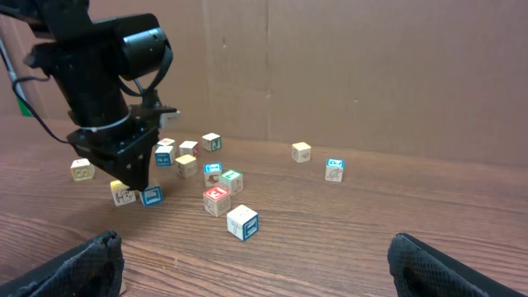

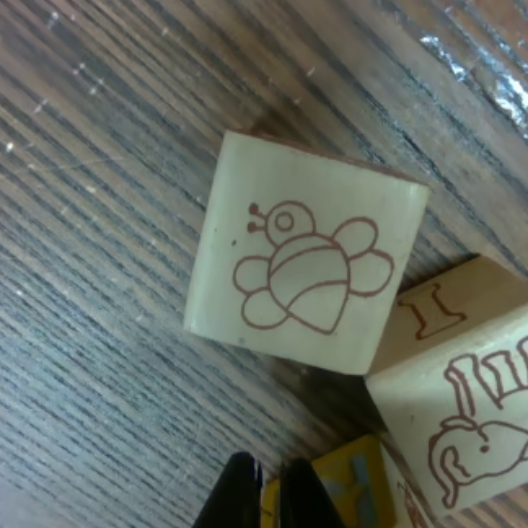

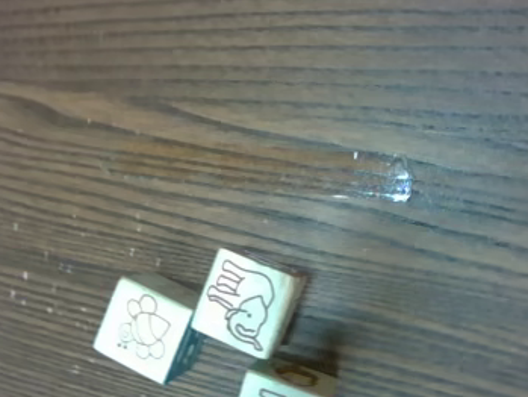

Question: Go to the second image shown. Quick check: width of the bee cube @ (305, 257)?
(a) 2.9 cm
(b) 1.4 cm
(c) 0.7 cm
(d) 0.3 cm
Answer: a

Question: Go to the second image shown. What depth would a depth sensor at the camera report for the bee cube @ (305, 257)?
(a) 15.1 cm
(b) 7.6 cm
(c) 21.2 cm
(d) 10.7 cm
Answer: b

